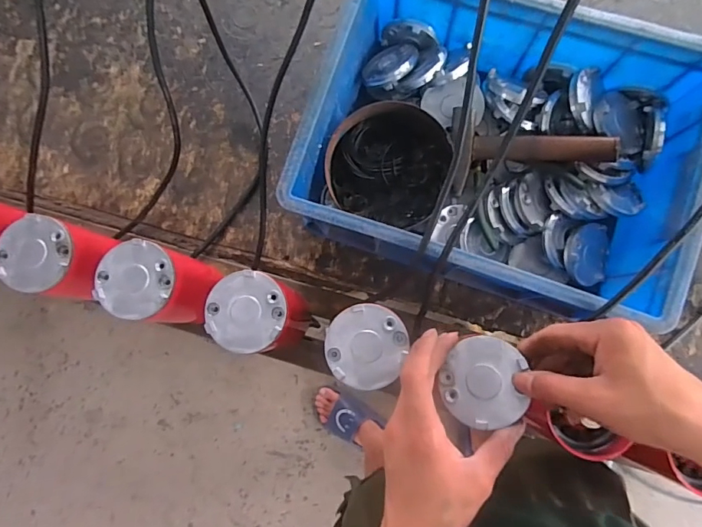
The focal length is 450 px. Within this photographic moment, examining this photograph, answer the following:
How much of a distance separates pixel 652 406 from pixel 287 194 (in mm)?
348

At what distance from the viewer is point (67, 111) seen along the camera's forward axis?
65.4 centimetres

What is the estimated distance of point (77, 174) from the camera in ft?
2.13

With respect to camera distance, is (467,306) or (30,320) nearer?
(467,306)

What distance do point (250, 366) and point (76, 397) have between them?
56.3cm

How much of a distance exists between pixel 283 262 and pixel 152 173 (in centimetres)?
22.6

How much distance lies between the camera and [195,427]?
1.40 m

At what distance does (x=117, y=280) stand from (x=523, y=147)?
454mm

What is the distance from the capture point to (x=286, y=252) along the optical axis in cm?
60.3

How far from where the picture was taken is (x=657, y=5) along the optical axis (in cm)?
62.2

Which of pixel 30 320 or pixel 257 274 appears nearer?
pixel 257 274

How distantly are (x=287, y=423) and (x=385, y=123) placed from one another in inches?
42.92

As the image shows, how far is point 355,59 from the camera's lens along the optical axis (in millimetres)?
549

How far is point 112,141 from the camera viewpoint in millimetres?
643

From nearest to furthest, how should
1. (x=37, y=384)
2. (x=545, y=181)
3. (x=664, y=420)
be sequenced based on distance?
(x=664, y=420) < (x=545, y=181) < (x=37, y=384)

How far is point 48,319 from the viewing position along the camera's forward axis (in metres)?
1.45

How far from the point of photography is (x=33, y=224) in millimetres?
442

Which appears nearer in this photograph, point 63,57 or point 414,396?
point 414,396

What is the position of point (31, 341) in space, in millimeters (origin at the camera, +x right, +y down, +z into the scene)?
(-1020, 249, 1449)

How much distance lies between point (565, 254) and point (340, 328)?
0.967 feet

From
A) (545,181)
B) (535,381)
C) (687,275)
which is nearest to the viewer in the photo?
(535,381)

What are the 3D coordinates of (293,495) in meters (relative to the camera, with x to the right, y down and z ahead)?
(-0.172, 0.690, 1.350)

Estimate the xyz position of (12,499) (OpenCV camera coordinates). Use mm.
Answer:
(-1047, 729, 1403)
